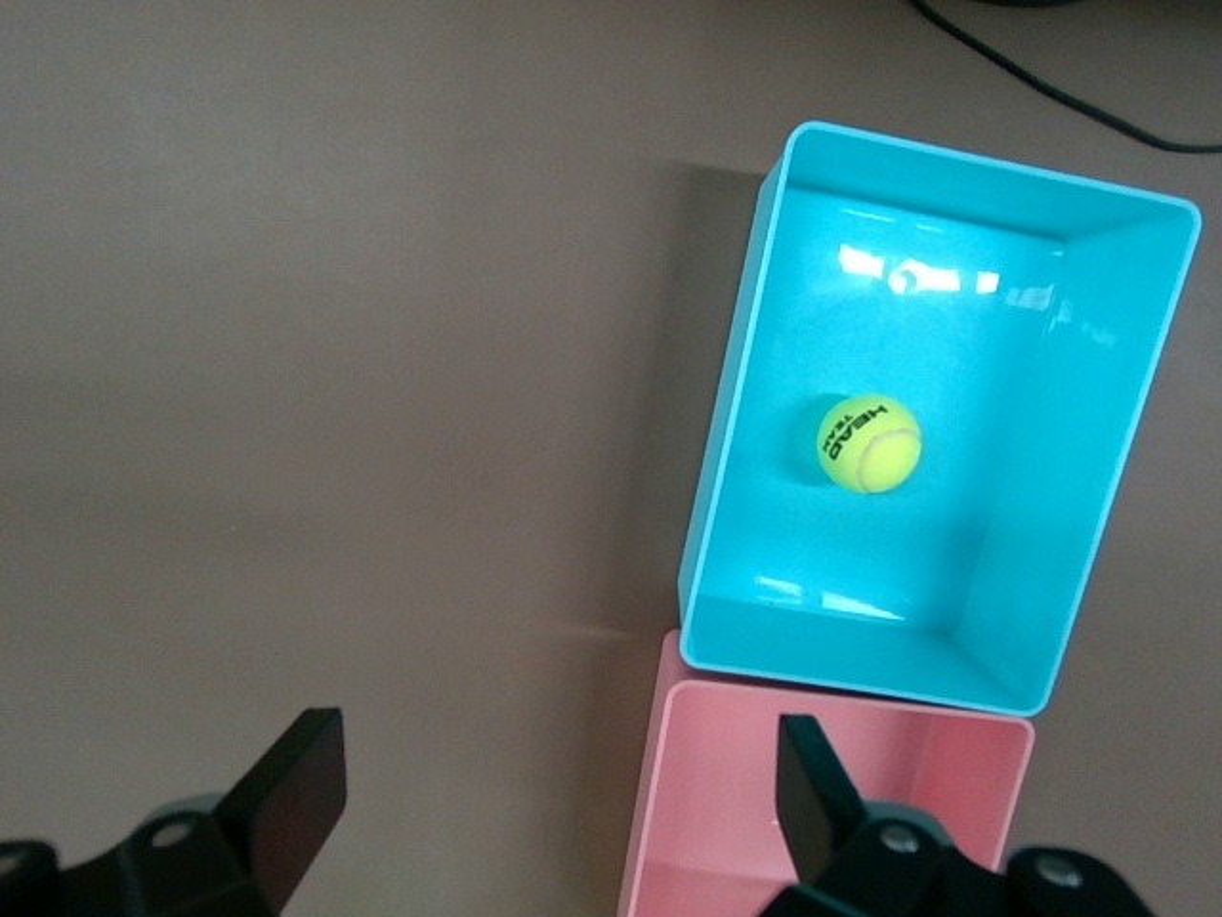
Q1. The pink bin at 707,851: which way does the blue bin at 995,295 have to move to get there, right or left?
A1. left

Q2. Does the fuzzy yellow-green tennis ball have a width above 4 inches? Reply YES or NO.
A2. NO

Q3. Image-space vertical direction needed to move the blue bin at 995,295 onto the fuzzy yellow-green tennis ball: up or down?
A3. down

